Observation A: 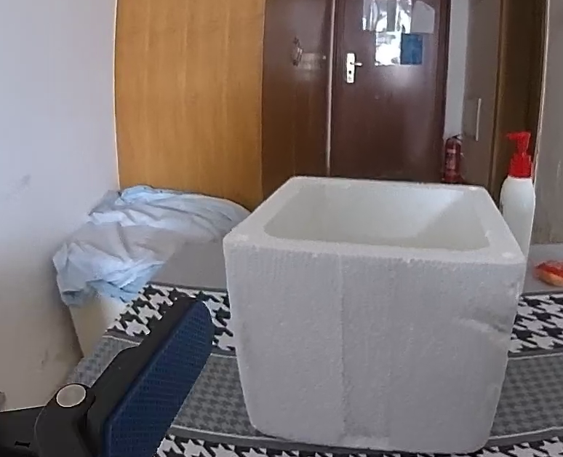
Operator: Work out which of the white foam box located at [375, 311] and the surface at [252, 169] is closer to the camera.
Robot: The white foam box located at [375, 311].
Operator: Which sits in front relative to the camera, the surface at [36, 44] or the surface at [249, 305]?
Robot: The surface at [249, 305].
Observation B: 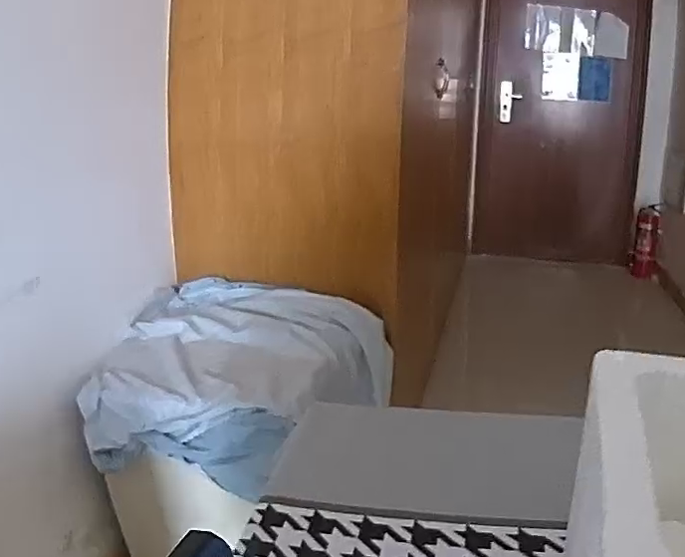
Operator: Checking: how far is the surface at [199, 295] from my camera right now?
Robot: 4.9 feet.
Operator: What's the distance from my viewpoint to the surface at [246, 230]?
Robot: 4.9 feet.
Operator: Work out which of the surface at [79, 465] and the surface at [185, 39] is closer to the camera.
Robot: The surface at [79, 465].
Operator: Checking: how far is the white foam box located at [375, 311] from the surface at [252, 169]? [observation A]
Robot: 4.4 feet.
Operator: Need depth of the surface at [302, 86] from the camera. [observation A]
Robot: 7.6 feet.
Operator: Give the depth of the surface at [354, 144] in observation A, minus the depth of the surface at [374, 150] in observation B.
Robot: 8.5 feet.
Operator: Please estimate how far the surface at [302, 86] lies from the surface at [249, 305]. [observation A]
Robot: 7.2 feet.
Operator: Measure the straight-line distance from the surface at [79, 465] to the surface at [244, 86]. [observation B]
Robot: 3.0 feet.
